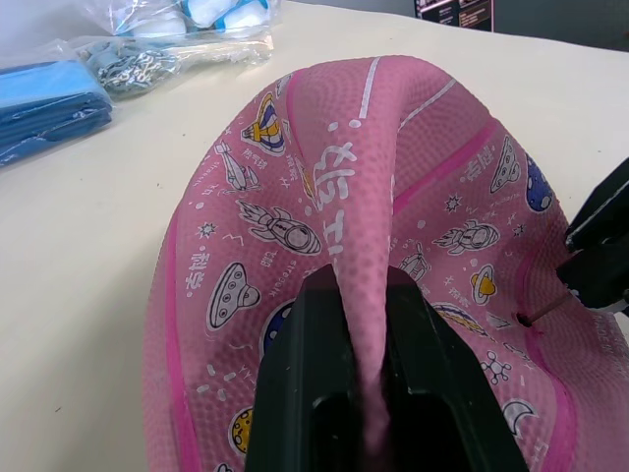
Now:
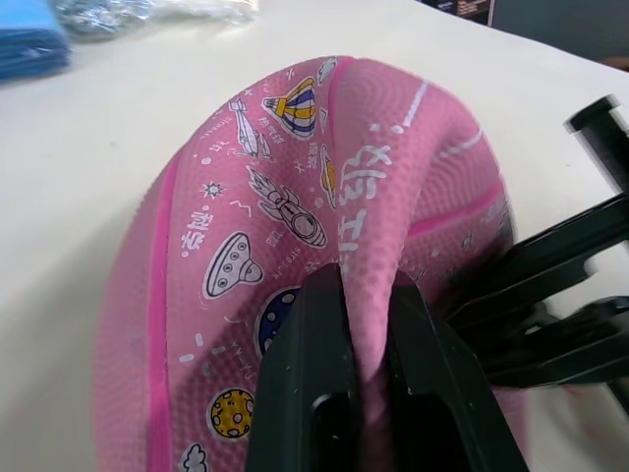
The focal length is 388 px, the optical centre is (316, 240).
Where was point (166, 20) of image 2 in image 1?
[192, 69]
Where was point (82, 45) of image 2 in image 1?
[121, 102]
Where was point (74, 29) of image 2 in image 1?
[112, 90]
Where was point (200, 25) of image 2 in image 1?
[223, 69]
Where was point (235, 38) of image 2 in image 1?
[254, 77]
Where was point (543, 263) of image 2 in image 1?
moved
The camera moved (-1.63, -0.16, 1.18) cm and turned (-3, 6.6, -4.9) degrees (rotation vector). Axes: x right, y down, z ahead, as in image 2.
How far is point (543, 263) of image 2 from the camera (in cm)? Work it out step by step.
In image 1: it moved, so can't triangulate
Depth ≈ 11.9 cm
